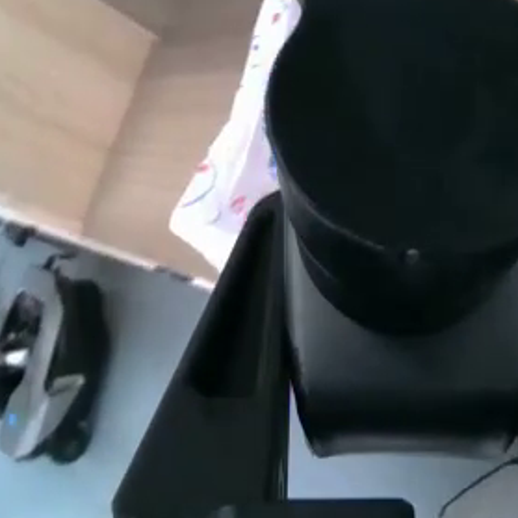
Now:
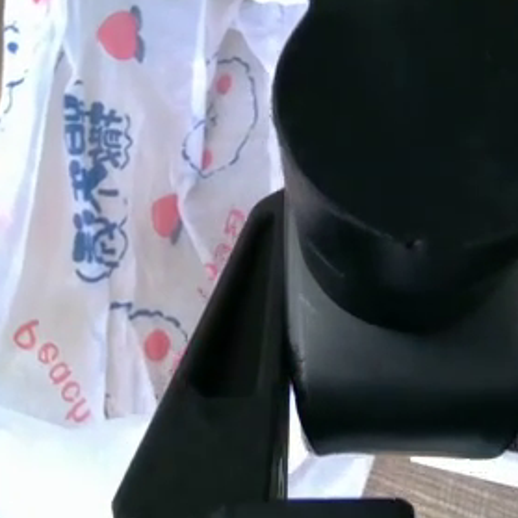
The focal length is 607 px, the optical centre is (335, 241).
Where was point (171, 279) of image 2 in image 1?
hidden
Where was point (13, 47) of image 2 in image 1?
[259, 48]
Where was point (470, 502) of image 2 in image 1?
hidden
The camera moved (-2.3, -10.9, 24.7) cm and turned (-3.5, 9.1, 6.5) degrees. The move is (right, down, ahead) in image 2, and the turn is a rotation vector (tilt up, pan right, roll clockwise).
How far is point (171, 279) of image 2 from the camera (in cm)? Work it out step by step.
Match in image 1: hidden, so can't triangulate
Depth by eye ≈ 35.3 cm
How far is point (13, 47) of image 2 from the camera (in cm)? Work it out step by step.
Match in image 1: (259, 48)
Lens distortion: small
Without the rotation = (259, 48) rotated by (3.5, -9.1, -6.5) degrees = (130, 14)
Parallax in x = 130 - 13 = 117 px
Pixels from centre = 130 - 335 = -205 px
Depth = (focal length * move right - pixels from centre * move ahead) / parallax = (607 * (-2.3) - (-205) * 24.7) / 117 = (-1396.1 - (-5063.5)) / 117 = 3667.4 / 117 = 31.3 cm
